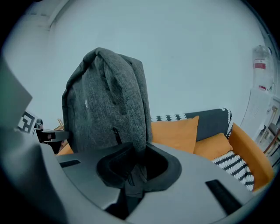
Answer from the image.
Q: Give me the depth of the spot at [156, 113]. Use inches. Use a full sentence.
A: The spot at [156, 113] appears at a camera distance of 19.1 in.
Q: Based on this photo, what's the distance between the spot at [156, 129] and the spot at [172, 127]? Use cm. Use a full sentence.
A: The spot at [172, 127] lies at a distance from the spot at [156, 129] of about 8.7 cm.
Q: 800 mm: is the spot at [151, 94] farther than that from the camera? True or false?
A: False
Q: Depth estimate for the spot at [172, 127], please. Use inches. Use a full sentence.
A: The camera sees the spot at [172, 127] at a depth of 13.0 in.
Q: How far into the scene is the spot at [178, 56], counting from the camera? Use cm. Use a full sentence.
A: The spot at [178, 56] is at a depth of 33.6 cm.
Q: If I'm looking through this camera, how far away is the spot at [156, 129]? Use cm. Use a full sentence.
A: The spot at [156, 129] appears at a camera distance of 34.6 cm.
